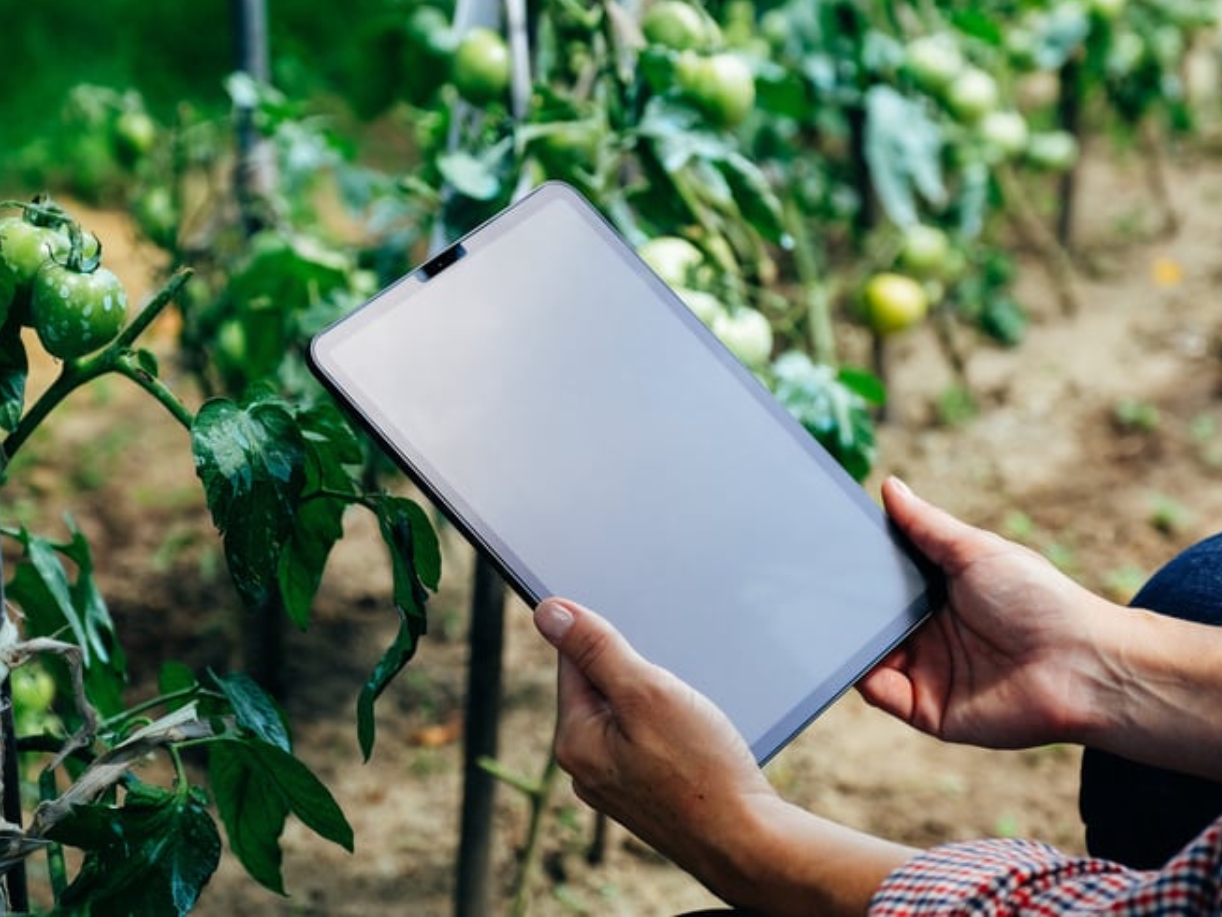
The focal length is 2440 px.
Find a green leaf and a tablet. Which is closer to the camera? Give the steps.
Green leaf: pixel (408, 597), depth ≈ 94.7 cm
Tablet: pixel (629, 465), depth ≈ 106.7 cm
Compare the depths: 94.7 < 106.7
Closer: green leaf
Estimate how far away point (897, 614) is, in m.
1.069
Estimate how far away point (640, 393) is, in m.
1.081
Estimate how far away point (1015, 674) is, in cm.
105.6
